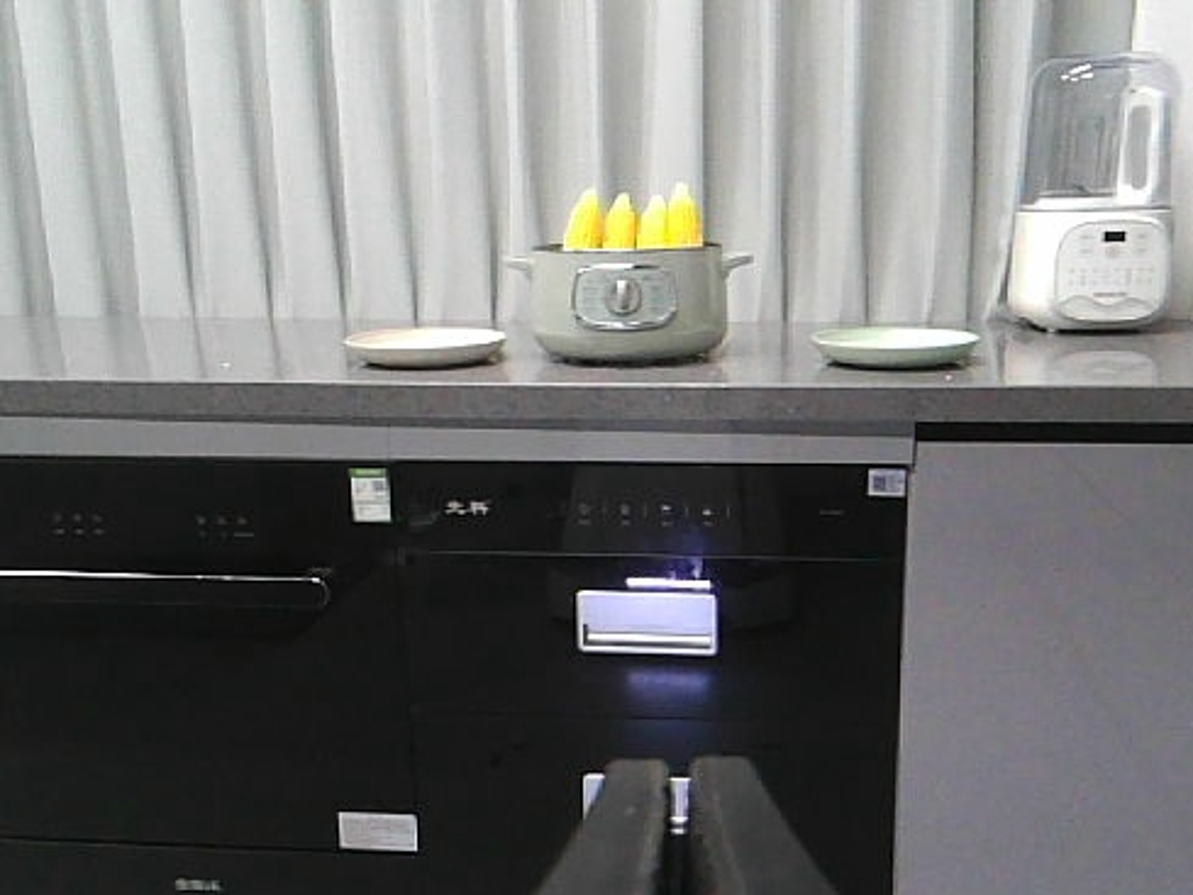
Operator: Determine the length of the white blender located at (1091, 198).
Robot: Approx. 36 cm
